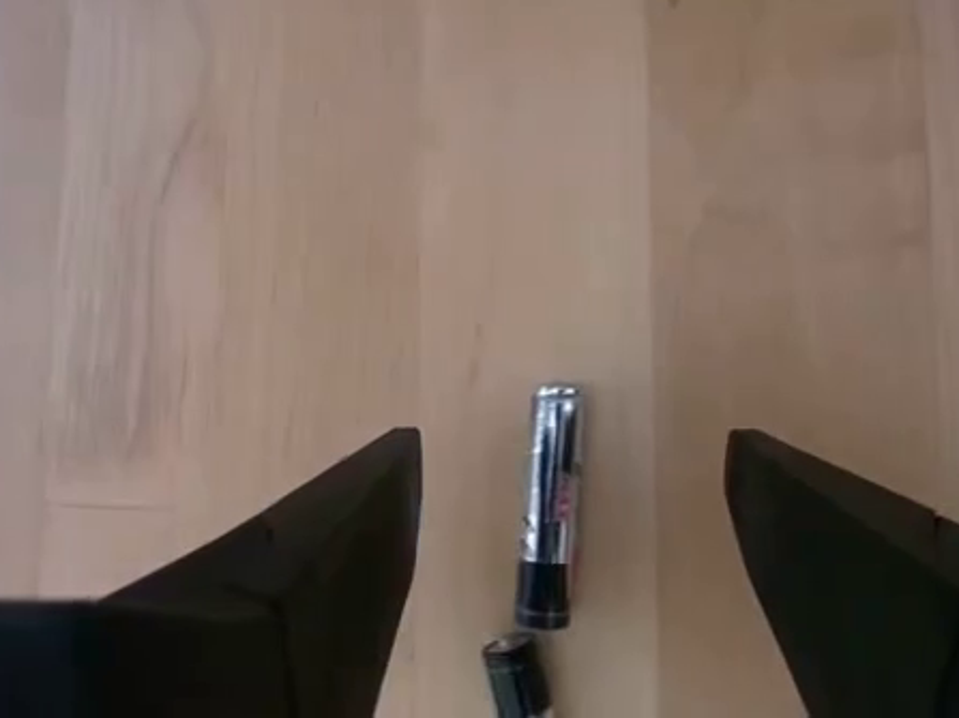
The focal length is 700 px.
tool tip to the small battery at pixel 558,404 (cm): 2.2
